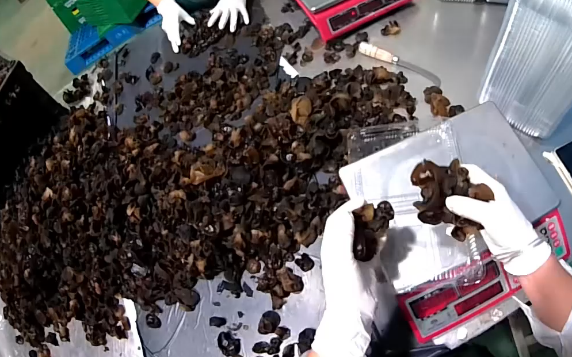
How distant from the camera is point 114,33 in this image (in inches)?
89.09

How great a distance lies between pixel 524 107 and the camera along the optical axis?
530 mm

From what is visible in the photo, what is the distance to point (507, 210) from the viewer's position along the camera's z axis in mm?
329

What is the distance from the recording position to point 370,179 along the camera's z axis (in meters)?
0.538

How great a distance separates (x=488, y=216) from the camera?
33.3 centimetres

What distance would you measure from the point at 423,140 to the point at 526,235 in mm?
257

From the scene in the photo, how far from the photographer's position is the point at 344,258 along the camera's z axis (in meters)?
0.371

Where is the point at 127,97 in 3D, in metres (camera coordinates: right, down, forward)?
(-0.480, -0.213, 0.954)

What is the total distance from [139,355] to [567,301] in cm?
76.6

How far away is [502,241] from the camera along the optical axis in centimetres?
32.8

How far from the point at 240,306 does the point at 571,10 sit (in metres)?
0.779

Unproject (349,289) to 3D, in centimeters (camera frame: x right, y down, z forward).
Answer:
(6.2, 11.9, 36.2)

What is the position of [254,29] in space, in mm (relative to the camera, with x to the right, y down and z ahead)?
(-100, -391, 894)

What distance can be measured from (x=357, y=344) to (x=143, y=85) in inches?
34.52

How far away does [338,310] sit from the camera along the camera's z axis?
1.202ft

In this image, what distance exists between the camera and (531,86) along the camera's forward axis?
483mm

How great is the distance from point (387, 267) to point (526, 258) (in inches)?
8.29
